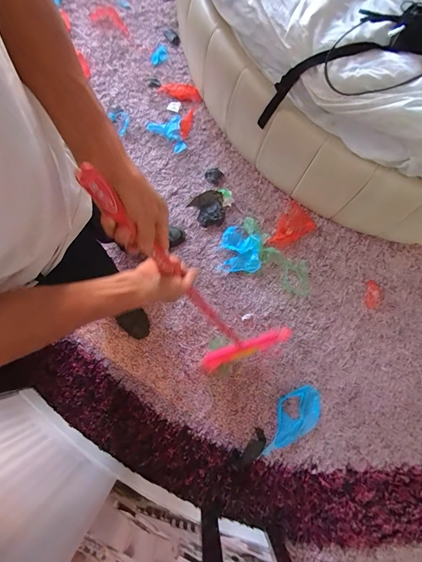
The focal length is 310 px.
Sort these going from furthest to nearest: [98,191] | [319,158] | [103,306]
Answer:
[319,158], [103,306], [98,191]

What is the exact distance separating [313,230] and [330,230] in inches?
2.75

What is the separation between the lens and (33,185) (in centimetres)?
28.7

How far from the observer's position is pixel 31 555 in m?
0.589

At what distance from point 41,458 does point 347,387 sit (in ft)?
3.336

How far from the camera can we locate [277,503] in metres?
1.078

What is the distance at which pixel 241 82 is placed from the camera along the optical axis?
1059mm

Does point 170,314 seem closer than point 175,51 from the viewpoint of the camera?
Yes

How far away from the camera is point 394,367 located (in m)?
1.175

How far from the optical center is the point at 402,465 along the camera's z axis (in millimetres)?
1112

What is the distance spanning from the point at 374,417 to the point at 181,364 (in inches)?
28.65

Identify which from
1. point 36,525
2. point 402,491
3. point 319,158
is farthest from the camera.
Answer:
point 402,491

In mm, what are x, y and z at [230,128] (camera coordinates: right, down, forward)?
(78, -628, 1268)

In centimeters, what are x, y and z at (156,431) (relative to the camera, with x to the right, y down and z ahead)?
(-19.1, 53.0, 110.9)

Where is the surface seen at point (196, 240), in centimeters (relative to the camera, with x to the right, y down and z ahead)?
(-5.8, -16.5, 125.8)

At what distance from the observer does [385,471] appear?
1.108 meters

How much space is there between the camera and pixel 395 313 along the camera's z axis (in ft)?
3.996

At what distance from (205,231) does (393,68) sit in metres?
0.762

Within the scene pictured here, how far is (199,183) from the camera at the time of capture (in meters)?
1.298

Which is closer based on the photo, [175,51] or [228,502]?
[228,502]

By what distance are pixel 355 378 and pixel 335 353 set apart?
0.366 feet

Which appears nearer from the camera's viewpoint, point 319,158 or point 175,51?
point 319,158

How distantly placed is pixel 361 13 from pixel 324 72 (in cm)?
15.2
